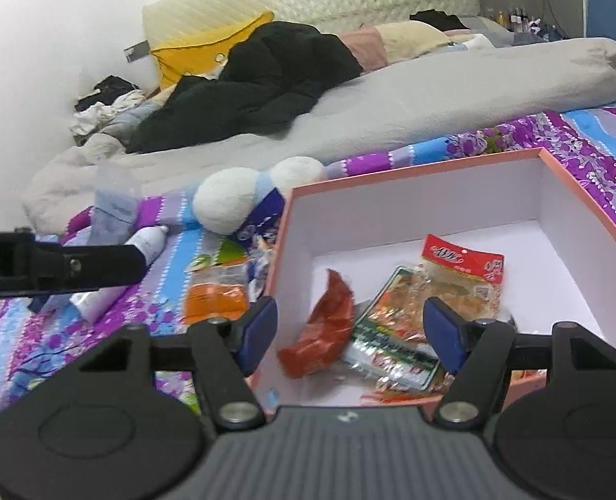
The photo places point (x=416, y=53) at a depth of 105.6 cm.
The direct distance between point (x=229, y=205) and point (x=114, y=54) works out to 194.8 cm.
Comparing point (x=114, y=54) and point (x=229, y=205), the smaller distance from the camera belongs to point (x=229, y=205).
Of point (x=85, y=31) and point (x=382, y=278), the one farther from the camera is point (x=85, y=31).
The distance separating point (x=160, y=103) and point (x=85, y=31) is roughly 130.0 cm.
The distance between the lens and point (x=368, y=32) is 109.4 cm.
